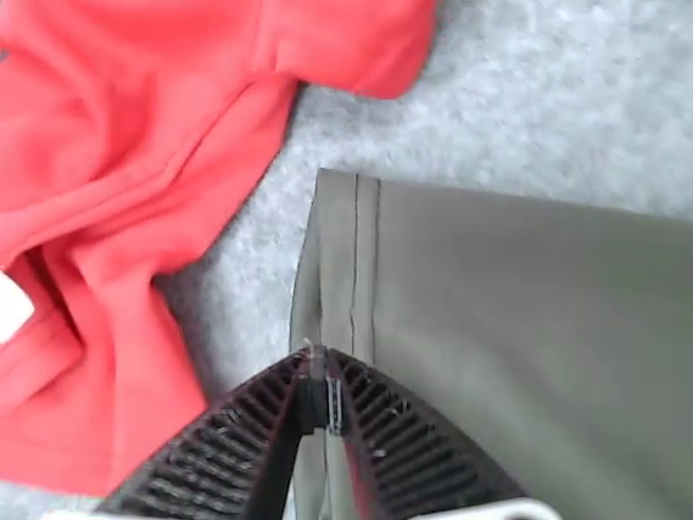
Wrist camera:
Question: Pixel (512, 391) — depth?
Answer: 0.179 meters or so.

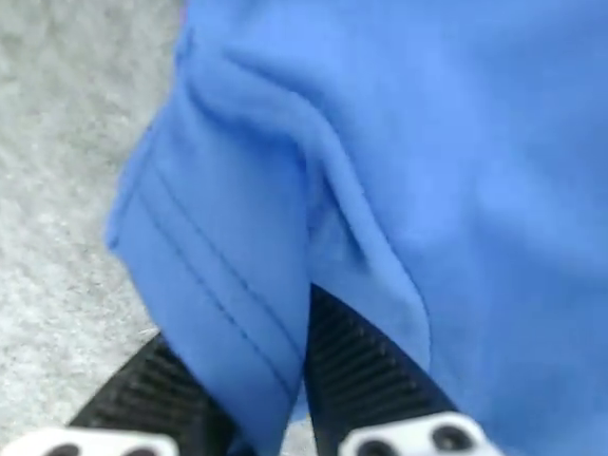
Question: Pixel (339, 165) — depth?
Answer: 0.109 meters or so.

